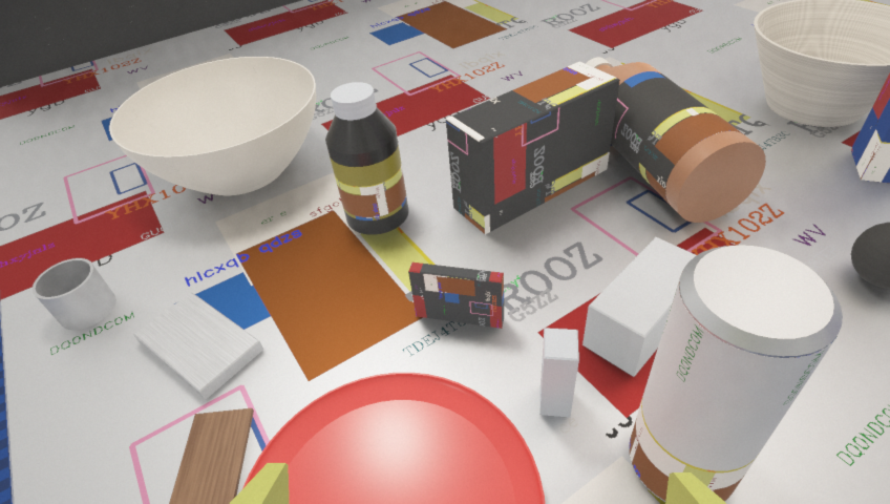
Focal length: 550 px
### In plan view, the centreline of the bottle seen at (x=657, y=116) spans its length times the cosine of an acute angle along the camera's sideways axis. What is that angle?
about 74 deg

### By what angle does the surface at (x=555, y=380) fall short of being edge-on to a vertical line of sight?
about 0 deg

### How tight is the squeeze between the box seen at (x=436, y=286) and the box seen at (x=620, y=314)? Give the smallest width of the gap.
about 5.2 cm

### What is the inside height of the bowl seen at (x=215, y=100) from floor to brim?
about 6.9 cm

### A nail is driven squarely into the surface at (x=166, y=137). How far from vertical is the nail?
about 55 deg

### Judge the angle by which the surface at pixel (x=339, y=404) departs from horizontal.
about 25 deg

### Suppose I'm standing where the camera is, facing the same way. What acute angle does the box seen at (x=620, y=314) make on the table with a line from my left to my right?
about 46 deg

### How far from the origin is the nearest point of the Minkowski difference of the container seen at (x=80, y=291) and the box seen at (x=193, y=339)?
about 4.4 cm

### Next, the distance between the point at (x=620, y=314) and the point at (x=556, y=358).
about 6.1 cm

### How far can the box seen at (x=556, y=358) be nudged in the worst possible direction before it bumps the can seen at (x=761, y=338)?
about 3.3 cm

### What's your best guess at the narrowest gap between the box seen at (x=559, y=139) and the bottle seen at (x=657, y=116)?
about 0.4 cm

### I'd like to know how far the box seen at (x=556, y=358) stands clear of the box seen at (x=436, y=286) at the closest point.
about 4.8 cm

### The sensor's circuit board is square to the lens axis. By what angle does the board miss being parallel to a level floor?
about 47 deg

